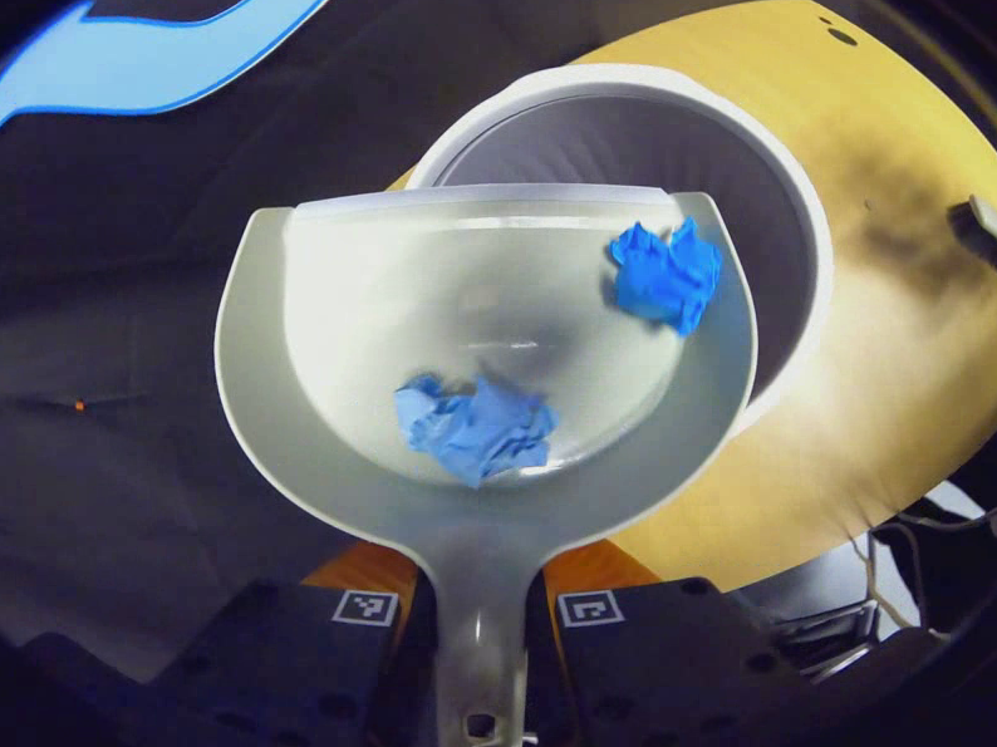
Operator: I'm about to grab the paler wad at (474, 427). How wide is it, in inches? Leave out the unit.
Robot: 2.1
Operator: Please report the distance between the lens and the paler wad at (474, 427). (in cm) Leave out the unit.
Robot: 13.6
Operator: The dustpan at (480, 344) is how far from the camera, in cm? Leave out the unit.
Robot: 14.8
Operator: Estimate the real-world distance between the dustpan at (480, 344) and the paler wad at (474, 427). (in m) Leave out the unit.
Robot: 0.035
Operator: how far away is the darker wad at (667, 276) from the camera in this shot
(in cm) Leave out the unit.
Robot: 12.9
